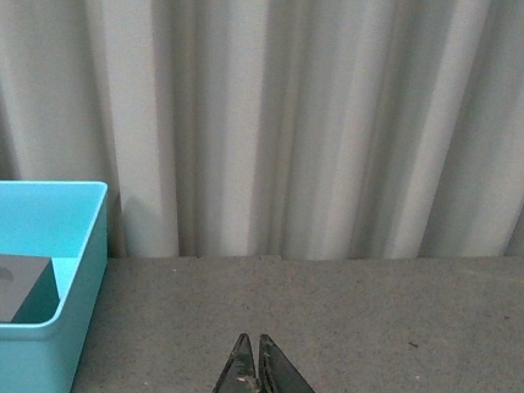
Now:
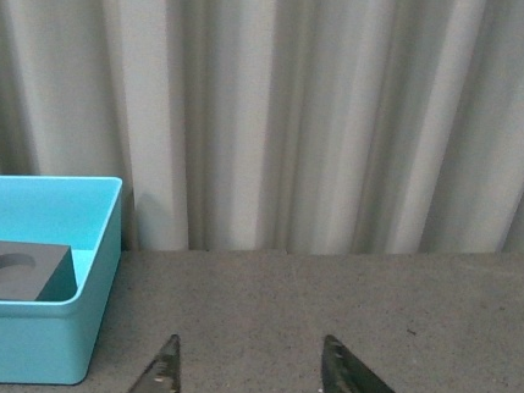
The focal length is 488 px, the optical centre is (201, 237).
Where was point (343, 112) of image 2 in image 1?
[340, 112]
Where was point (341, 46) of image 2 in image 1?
[338, 42]
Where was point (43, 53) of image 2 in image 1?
[20, 50]
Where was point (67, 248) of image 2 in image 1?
[48, 260]
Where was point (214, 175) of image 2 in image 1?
[205, 177]
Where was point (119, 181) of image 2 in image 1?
[104, 185]
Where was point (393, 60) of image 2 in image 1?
[393, 56]
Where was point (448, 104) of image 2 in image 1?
[451, 103]
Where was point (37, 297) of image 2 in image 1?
[13, 317]
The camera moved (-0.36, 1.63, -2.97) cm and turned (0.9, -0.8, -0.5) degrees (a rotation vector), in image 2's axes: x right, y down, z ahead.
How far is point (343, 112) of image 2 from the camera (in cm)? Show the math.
Same point in image 1: (340, 112)
Lens distortion: small
Corrected for the turn = (340, 112) rotated by (-0.9, 0.8, 0.5) degrees = (348, 121)
Disparity in y = 121 − 112 = 9 px, too small to triangulate
Depth ≈ 56.0 cm
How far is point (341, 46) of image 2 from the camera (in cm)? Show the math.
Same point in image 1: (338, 42)
Lens distortion: small
Corrected for the turn = (338, 42) rotated by (-0.9, 0.8, 0.5) degrees = (346, 51)
Disparity in x = 346 − 341 = 5 px, too small to triangulate
Depth ≈ 53.7 cm
